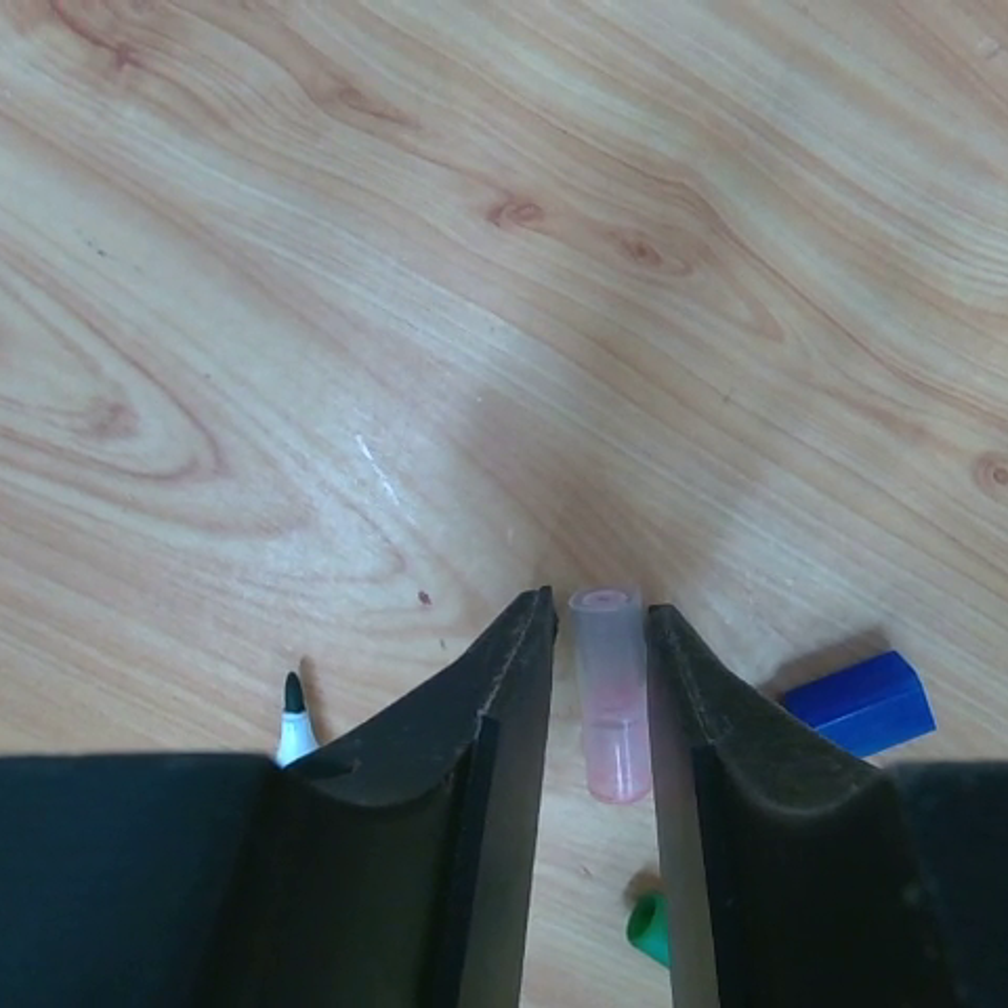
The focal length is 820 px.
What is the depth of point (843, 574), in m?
0.15
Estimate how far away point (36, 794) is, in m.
0.03
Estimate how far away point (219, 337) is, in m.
0.14
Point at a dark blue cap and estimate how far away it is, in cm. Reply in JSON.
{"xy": [857, 704], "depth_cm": 14.5}
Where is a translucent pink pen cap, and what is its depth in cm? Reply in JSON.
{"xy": [610, 694], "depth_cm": 15.4}
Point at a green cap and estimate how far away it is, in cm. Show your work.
Pixel: (645, 925)
Edges: (643, 894), (650, 956)
Span in the image = sqrt((650 - 643)**2 + (956 - 894)**2) = 62 px
Physical span ~ 1.2 cm
Depth = focal length * physical span / span in the image = 820 * 1.2 / 62 = 15.9 cm
